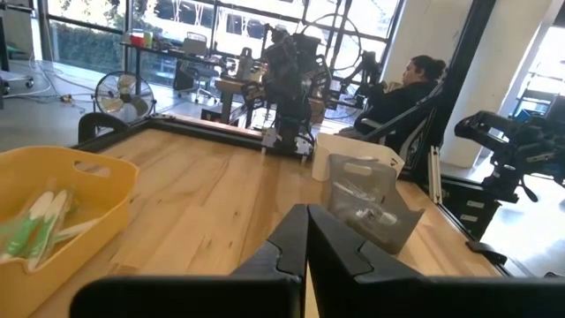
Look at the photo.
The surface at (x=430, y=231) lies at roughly 52.6 cm from the camera.
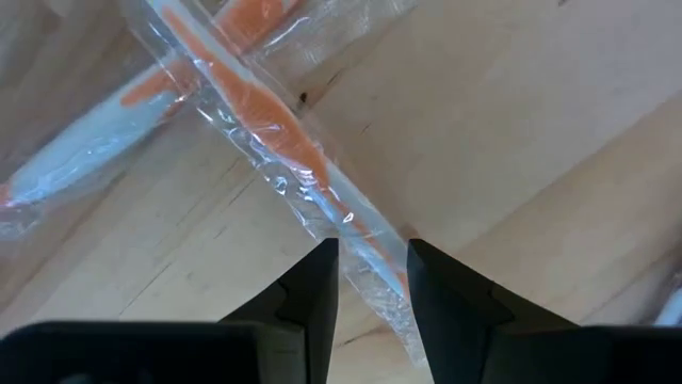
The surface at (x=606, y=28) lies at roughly 9.3 cm from the camera.
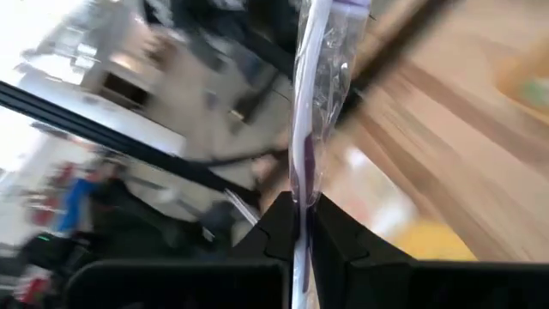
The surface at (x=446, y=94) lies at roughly 50.6 cm from the camera.
